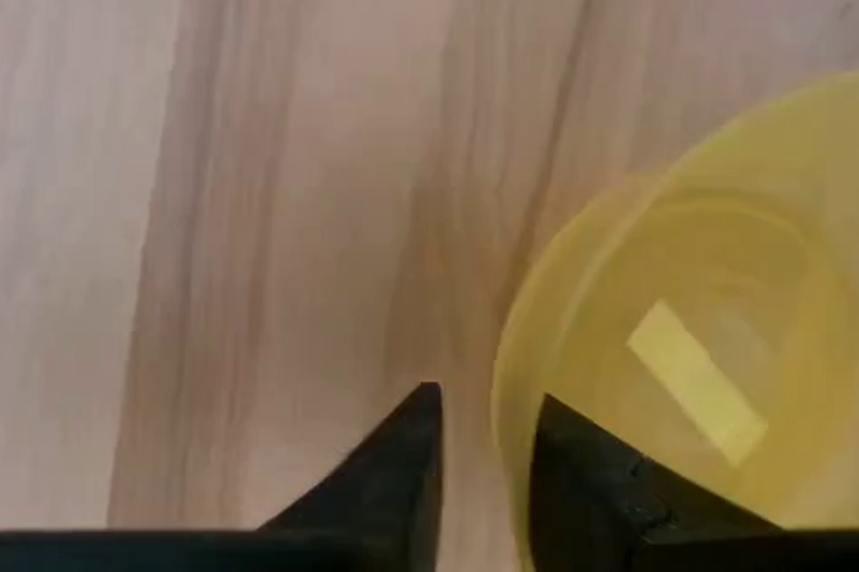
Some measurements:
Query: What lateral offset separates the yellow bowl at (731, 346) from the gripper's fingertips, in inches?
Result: right: 2.3 in
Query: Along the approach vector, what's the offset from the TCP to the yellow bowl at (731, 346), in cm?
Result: around 2.6 cm
